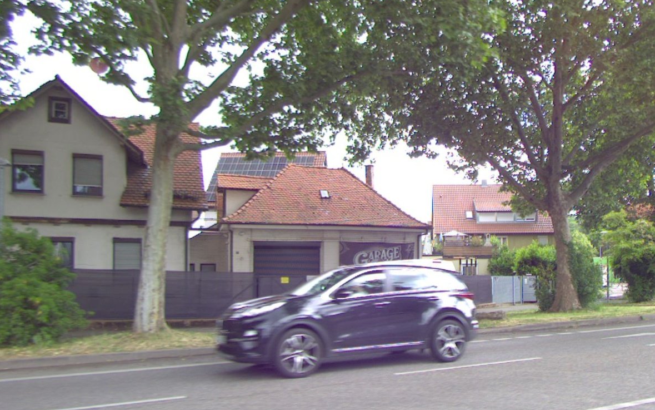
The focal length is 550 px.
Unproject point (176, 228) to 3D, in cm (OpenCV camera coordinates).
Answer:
(-508, 81, 1951)

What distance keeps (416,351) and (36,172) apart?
59.9 feet

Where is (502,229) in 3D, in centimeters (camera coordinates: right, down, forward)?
(1910, 248, 5794)

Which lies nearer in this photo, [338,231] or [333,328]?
[333,328]

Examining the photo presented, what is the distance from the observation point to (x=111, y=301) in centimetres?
1739

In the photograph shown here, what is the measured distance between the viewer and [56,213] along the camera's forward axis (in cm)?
1846

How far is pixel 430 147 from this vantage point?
68.9 feet

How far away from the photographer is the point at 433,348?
33.1 ft

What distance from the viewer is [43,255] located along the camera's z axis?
12541 mm

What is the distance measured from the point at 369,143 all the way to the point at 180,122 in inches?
611

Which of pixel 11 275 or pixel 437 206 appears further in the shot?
pixel 437 206

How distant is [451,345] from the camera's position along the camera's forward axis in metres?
9.08

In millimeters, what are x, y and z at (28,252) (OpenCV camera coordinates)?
(-6249, 1007, 12348)

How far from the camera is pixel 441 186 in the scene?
209 ft

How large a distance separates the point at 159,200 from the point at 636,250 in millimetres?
24664

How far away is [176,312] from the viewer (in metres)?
18.0

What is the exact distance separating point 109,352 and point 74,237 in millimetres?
9190

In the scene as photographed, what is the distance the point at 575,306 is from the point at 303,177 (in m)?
15.2

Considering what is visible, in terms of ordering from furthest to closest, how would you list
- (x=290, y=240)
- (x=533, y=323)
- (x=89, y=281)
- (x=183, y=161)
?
(x=290, y=240)
(x=183, y=161)
(x=89, y=281)
(x=533, y=323)

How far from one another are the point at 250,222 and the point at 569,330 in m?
16.1

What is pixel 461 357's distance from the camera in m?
8.93

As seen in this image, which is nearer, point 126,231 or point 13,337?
point 13,337

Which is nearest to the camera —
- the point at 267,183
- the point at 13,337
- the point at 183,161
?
the point at 13,337
